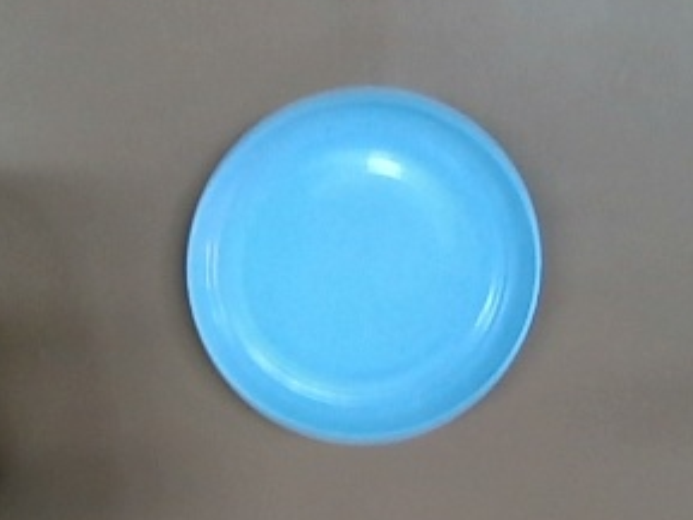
<question>Estimate, in the real 3D scene, the distance from point (406, 463) to point (418, 370).</question>
<answer>63 millimeters</answer>
<question>distance camera the blue plate at (365, 264)
(Use 'can't see it' if it's out of view.)</question>
<answer>543 millimeters</answer>
<question>Estimate the camera's range to point (396, 240).</question>
<answer>542 millimeters</answer>
